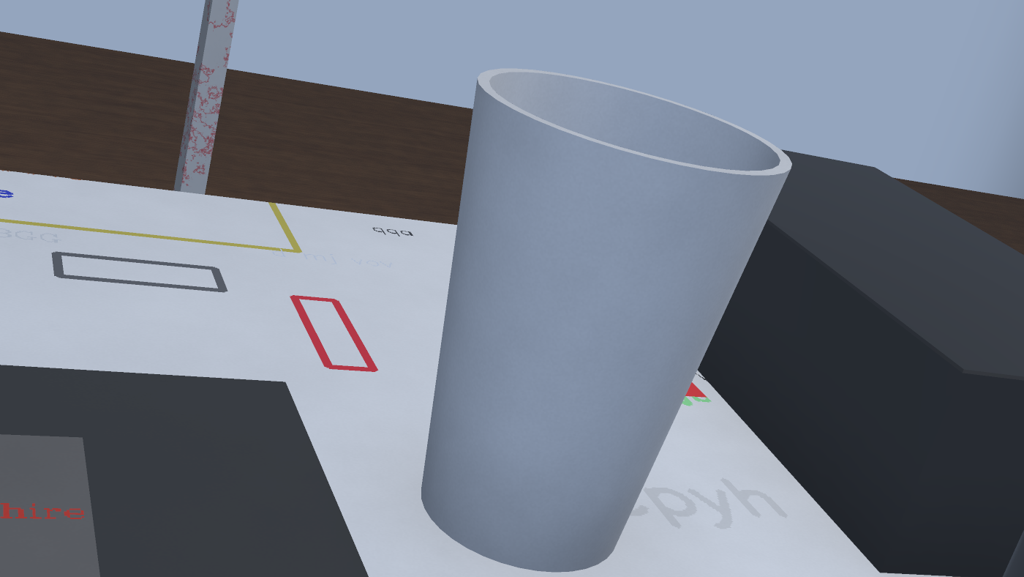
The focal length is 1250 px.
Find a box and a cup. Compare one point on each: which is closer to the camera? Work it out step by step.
Box: pixel (884, 367), depth: about 37.7 cm
Cup: pixel (580, 306), depth: about 29.0 cm
Depths: 29.0 < 37.7
Closer to the camera: cup
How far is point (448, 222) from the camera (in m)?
3.608
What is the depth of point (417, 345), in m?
0.438
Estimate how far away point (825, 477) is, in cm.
39.8
